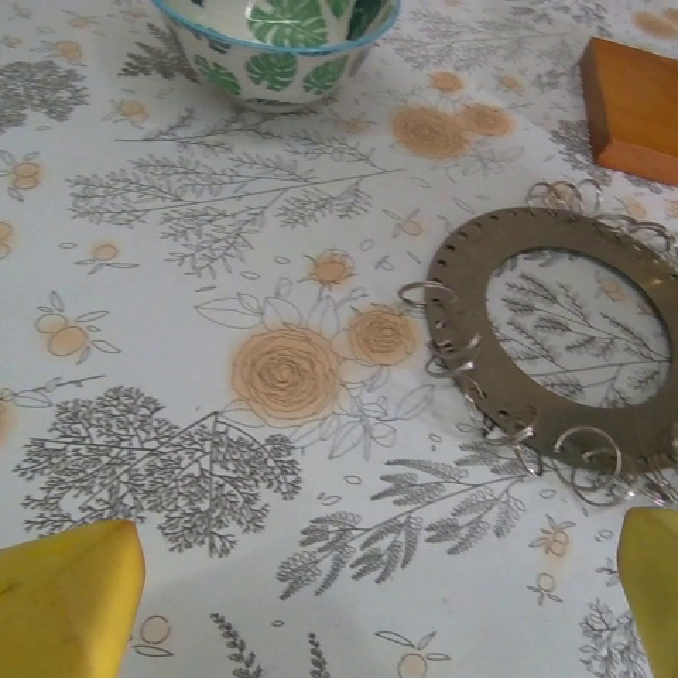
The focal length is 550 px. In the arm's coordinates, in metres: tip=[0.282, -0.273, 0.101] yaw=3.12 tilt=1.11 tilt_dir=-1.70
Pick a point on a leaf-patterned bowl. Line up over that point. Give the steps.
Leaf-patterned bowl: pixel (276, 34)
Spot straight below the gripper: (318, 626)
Error right in the image: about -0.043 m
Error up in the image: about 0.290 m
Image right, in the arm's axes = (cos(yaw), sin(yaw)) = (cos(3.12), sin(3.12)) = (-1.000, 0.022)
Image up, in the arm's axes = (-sin(yaw), cos(yaw)) = (-0.022, -1.000)
Move = error right * image right + error up * image up = -0.043 * (-1.000, 0.022) + 0.290 * (-0.022, -1.000) = (0.037, -0.291) m
Goal = tip + move = (0.282, -0.273) + (0.037, -0.291) = (0.319, -0.564) m
Length of the move = sqrt(0.037^2 + (-0.291)^2) = 0.293 m
Lined up already (within 0.02 m)? 0.293 >= 0.02, so no
